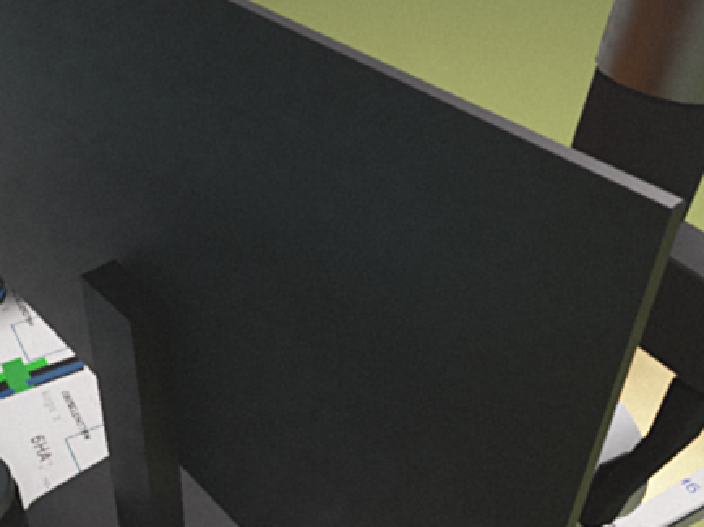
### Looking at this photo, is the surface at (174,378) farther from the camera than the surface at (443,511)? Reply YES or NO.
YES

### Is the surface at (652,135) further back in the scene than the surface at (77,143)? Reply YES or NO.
NO

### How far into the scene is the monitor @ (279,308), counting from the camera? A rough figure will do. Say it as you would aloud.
forty-two centimetres

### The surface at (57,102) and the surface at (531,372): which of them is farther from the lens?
the surface at (57,102)

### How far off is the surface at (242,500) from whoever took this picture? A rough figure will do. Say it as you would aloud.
fifty-five centimetres

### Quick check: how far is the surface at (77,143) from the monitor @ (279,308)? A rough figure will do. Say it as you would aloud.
eighteen centimetres

